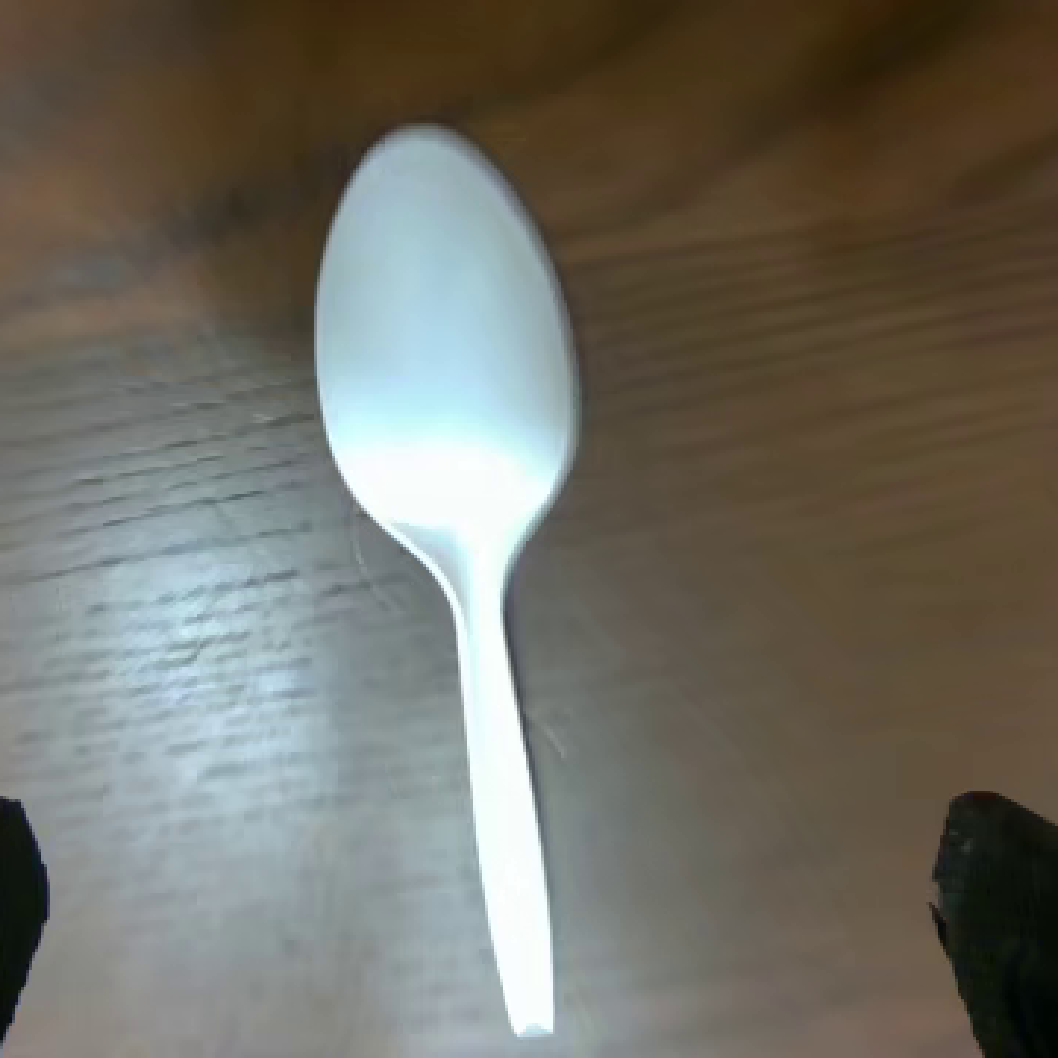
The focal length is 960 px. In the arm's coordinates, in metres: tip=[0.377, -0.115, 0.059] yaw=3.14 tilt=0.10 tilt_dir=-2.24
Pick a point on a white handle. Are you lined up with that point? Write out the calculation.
White handle: at (495, 730)
Going straight down, the gripper lands at: (447, 592)
Gap right in the picture ≈ 0.008 m
Gap up in the picture ≈ -0.028 m
Picture right, in the arm's axes = (cos(yaw), sin(yaw)) = (cos(3.14), sin(3.14)) = (-1.000, 0.002)
Picture up, in the arm's axes = (-sin(yaw), cos(yaw)) = (-0.002, -1.000)
Move = gap right × picture right + gap up × picture up = 0.008 × (-1.000, 0.002) + (-0.028) × (-0.002, -1.000) = (-0.008, 0.028) m
Goal = tip + move = (0.377, -0.115) + (-0.008, 0.028) = (0.369, -0.087) m
Length of the move = √((-0.008)² + 0.028²) = 0.029 m
Lined up (within 0.02 m)? 0.029 ≥ 0.02, so no
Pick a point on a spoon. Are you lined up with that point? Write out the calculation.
Spoon: at (442, 327)
Going straight down, the gripper lands at: (447, 592)
Gap right in the picture ≈ -0.001 m
Gap up in the picture ≈ 0.044 m
Picture right, in the arm's axes = (cos(yaw), sin(yaw)) = (cos(3.14), sin(3.14)) = (-1.000, 0.002)
Picture up, in the arm's axes = (-sin(yaw), cos(yaw)) = (-0.002, -1.000)
Move = gap right × picture right + gap up × picture up = -0.001 × (-1.000, 0.002) + 0.044 × (-0.002, -1.000) = (0.001, -0.044) m
Goal = tip + move = (0.377, -0.115) + (0.001, -0.044) = (0.378, -0.159) m
Length of the move = √(0.001² + (-0.044)²) = 0.044 m
Lined up (within 0.02 m)? 0.044 ≥ 0.02, so no
